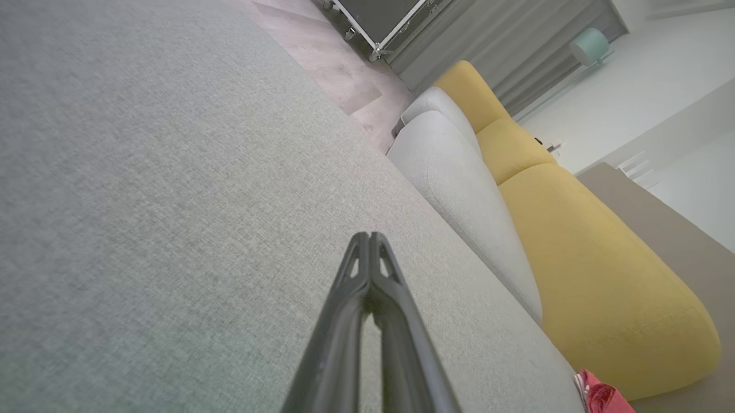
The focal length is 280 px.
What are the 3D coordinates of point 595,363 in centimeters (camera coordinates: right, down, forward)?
(59.3, 37.9, 70.1)

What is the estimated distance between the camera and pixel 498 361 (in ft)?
0.943

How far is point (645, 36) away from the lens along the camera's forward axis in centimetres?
231.6

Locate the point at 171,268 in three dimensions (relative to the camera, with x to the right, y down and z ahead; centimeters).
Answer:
(-9.0, 2.3, 12.7)

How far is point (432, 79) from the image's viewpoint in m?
3.234

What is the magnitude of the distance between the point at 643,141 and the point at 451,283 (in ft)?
6.471

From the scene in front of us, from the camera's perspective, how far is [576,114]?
221.5cm

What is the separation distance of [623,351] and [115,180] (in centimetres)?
98.8

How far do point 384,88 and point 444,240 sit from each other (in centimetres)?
228.8

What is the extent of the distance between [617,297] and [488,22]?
3179 mm

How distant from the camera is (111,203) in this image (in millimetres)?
123

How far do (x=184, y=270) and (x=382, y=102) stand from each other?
212.3 cm

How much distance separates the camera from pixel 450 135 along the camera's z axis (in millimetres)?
1135

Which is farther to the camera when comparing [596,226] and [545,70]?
[545,70]

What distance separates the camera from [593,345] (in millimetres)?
695

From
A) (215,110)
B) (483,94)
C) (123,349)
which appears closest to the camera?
(123,349)

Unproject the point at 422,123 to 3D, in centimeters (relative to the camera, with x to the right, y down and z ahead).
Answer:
(24.8, -43.2, 126.5)

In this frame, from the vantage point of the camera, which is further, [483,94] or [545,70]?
[545,70]

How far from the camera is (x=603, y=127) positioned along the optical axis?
1835 mm

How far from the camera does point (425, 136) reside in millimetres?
1019

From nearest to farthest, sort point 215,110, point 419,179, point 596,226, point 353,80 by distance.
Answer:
point 215,110 → point 419,179 → point 596,226 → point 353,80

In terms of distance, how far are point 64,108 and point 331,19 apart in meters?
2.739

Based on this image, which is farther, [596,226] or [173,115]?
[596,226]
